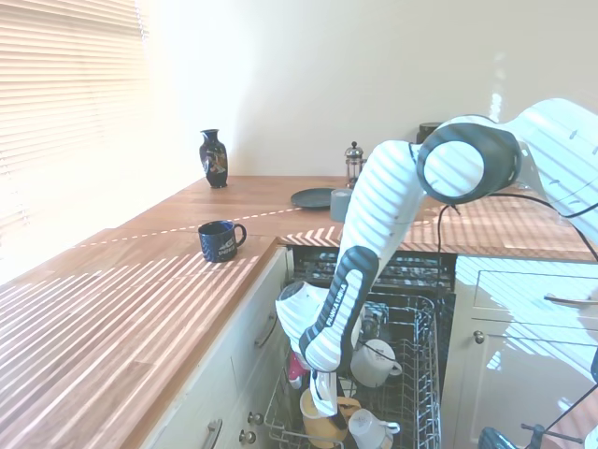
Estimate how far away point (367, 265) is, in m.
0.59
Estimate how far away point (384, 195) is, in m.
0.58
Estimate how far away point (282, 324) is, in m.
0.77
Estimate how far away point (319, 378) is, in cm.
75.7
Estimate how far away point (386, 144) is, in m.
0.59
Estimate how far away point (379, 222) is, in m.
0.60
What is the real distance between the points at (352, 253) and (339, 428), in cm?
46.5
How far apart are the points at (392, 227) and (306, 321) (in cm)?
28.0
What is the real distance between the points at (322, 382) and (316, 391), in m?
0.03
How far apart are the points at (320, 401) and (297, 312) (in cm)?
18.1
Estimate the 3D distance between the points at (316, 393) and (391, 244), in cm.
34.1
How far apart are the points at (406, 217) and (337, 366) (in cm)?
28.5
